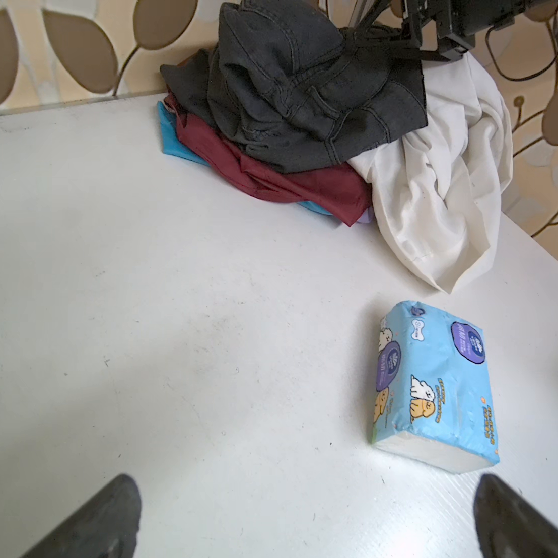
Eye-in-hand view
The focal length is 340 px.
**Question:** Which side should I shove the blue tissue pack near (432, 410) from, right or left, so it slides out of the frame across the more distant side edge?
**Answer:** right

**Question:** In a per-half count of items, which half's total, right or left, does the blue tissue pack add to?
**Answer:** right

